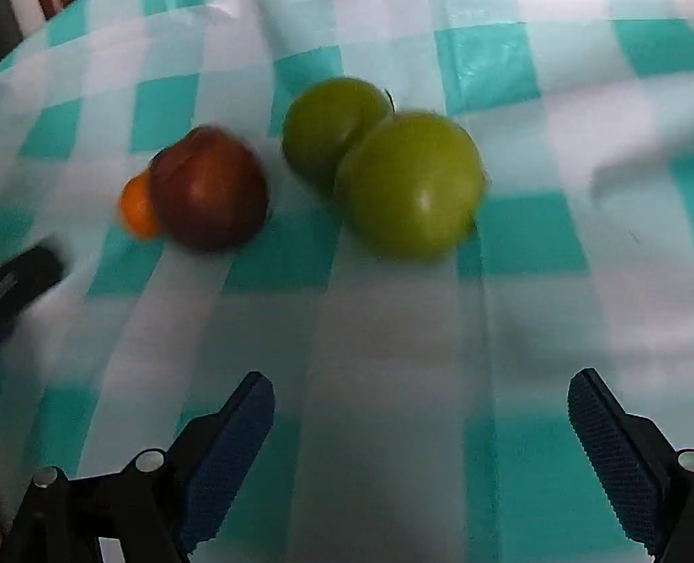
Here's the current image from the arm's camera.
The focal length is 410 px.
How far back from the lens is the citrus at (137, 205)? 21.3 cm.
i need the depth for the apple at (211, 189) 18.1 cm.
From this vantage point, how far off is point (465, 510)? 10.9 cm.
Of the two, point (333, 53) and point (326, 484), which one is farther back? Point (333, 53).
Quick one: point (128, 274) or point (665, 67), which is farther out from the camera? Point (128, 274).
